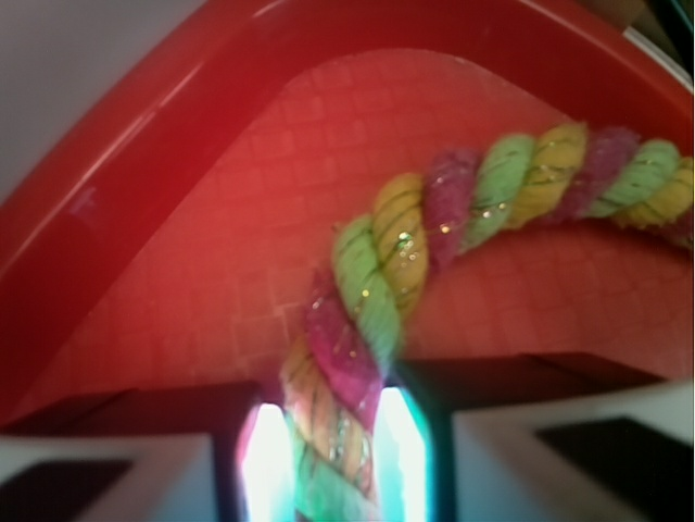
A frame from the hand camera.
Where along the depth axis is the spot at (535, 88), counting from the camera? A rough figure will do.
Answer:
9 centimetres
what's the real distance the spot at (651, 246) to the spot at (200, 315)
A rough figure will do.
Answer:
11 centimetres
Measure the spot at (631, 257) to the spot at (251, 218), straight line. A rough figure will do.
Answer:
10 centimetres
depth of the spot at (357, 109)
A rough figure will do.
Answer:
9 centimetres
